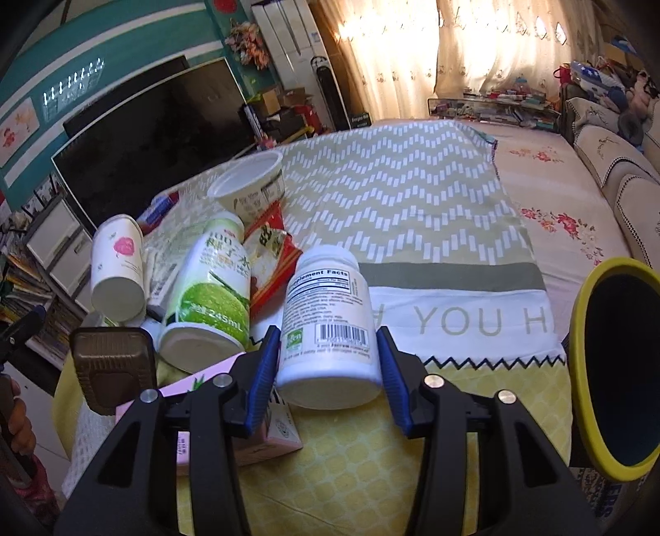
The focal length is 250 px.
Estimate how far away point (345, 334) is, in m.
0.101
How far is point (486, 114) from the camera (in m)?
1.581
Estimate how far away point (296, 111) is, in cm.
188.9
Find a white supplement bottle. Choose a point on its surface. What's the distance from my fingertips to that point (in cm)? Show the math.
Where the fingertips would meet: pixel (330, 340), depth ≈ 12.9 cm
White supplement bottle: pixel (328, 367), depth ≈ 8.8 cm
Ahead = object depth - fingertip depth = 8.8 - 12.9 = -4.1 cm
Right of the fingertips ≈ -0.1 cm
Down from the fingertips ≈ -0.1 cm
Distance = sqrt(ahead^2 + right^2 + down^2) = sqrt((-4.1)^2 + (-0.1)^2 + (-0.1)^2) = 4.1 cm
